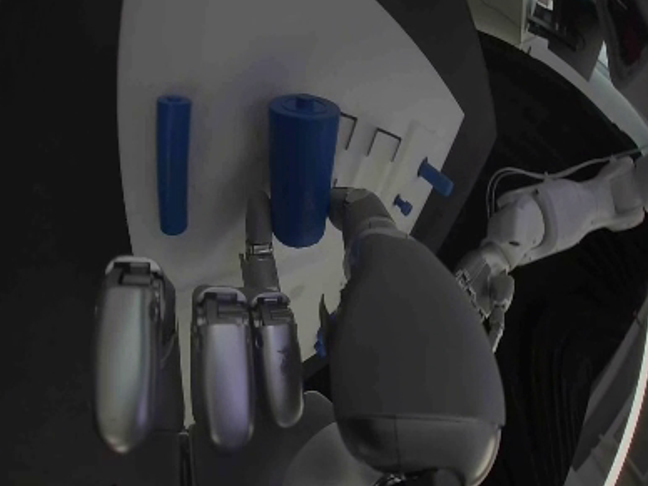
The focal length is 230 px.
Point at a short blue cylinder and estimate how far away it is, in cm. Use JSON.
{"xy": [304, 127], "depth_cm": 9.0}
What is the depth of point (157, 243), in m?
0.108
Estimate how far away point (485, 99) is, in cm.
29.7
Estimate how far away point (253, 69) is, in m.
0.091
